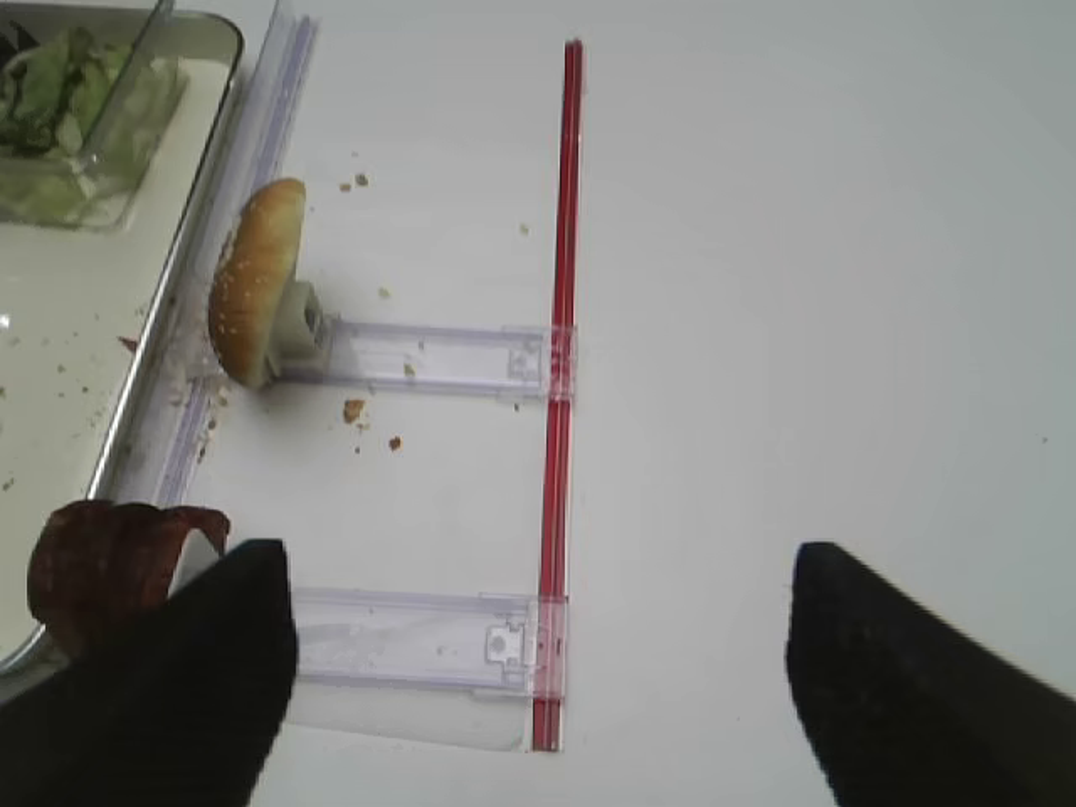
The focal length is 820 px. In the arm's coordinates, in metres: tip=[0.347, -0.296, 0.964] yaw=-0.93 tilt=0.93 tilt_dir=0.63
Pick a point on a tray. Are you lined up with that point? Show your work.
Tray: at (79, 293)
Going straight down, the gripper lands at: (529, 774)
Offset right in the image ~ -0.219 m
Offset up in the image ~ 0.210 m
Image right, in the arm's axes = (cos(yaw), sin(yaw)) = (cos(-0.93), sin(-0.93)) = (0.598, -0.802)
Image up, in the arm's axes = (-sin(yaw), cos(yaw)) = (0.802, 0.598)
Move = offset right * image right + offset up * image up = -0.219 * (0.598, -0.802) + 0.210 * (0.802, 0.598) = (0.037, 0.301) m
Goal = tip + move = (0.347, -0.296) + (0.037, 0.301) = (0.384, 0.005) m
Length of the move = sqrt(0.037**2 + 0.301**2) = 0.303 m
Lined up (within 0.02 m)? 0.303 >= 0.02, so no
